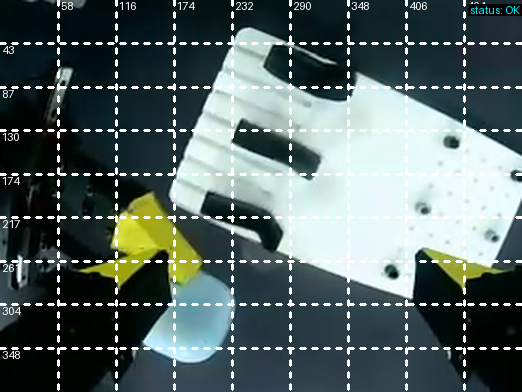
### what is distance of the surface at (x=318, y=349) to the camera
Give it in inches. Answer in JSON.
{"result_in": 12.0}

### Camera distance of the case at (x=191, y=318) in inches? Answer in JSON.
{"result_in": 4.6}

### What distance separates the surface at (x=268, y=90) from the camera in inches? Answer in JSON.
{"result_in": 10.2}

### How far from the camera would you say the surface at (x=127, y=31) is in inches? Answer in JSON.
{"result_in": 10.6}

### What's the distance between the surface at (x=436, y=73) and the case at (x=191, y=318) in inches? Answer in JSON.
{"result_in": 10.2}

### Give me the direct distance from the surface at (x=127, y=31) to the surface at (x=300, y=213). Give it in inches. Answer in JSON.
{"result_in": 8.8}

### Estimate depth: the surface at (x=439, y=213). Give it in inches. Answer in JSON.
{"result_in": 10.4}

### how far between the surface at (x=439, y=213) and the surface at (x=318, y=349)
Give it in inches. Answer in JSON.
{"result_in": 6.7}

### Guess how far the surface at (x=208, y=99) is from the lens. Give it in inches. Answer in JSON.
{"result_in": 10.5}

